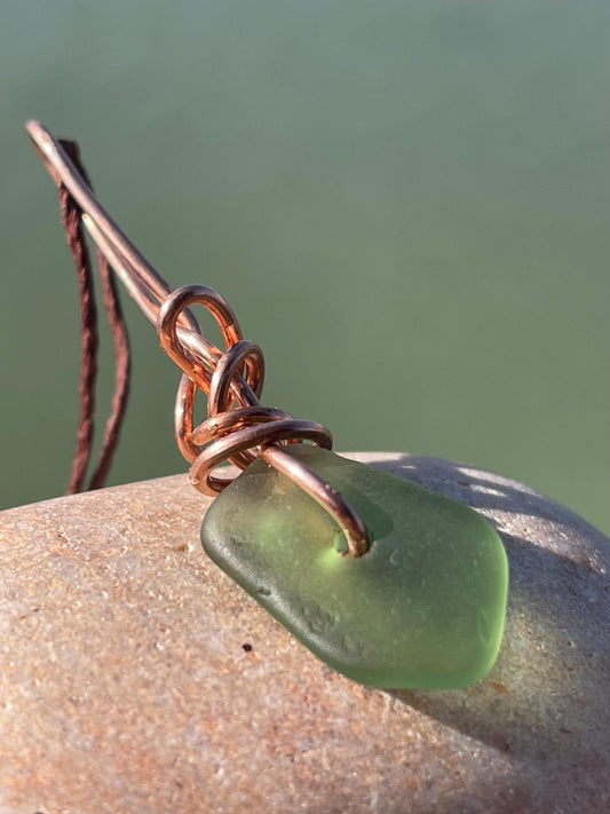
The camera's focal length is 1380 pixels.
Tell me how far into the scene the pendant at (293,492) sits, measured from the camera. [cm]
About 9.5 cm.
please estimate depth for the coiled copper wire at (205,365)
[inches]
About 4.2 in.
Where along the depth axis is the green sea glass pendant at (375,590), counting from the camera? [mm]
About 88 mm.
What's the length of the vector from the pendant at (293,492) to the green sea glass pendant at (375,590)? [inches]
About 0.4 in.
